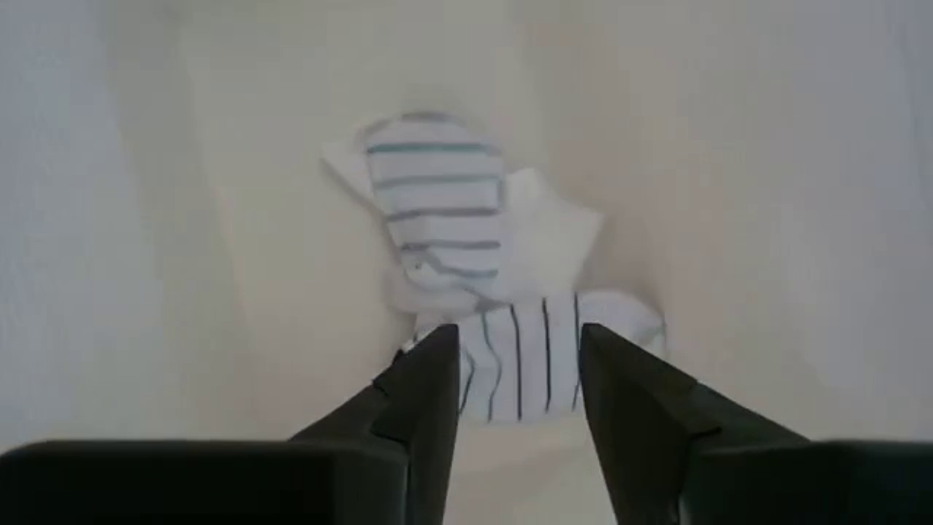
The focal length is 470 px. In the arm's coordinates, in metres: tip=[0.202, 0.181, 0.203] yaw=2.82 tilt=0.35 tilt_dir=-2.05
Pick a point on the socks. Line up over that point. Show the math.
Socks: at (474, 277)
Where the gripper would land: (469, 288)
Gap right in the picture ≈ 0.003 m
Gap up in the picture ≈ 0.007 m
Picture right, in the arm's axes = (cos(yaw), sin(yaw)) = (cos(2.82), sin(2.82)) = (-0.949, 0.316)
Picture up, in the arm's axes = (-sin(yaw), cos(yaw)) = (-0.316, -0.949)
Move = gap right × picture right + gap up × picture up = 0.003 × (-0.949, 0.316) + 0.007 × (-0.316, -0.949) = (-0.005, -0.006) m
Target = tip + move = (0.202, 0.181) + (-0.005, -0.006) = (0.197, 0.175) m
Length of the move = √((-0.005)² + (-0.006)²) = 0.008 m
Lined up before the move (within 0.02 m)? 0.008 < 0.02, so yes
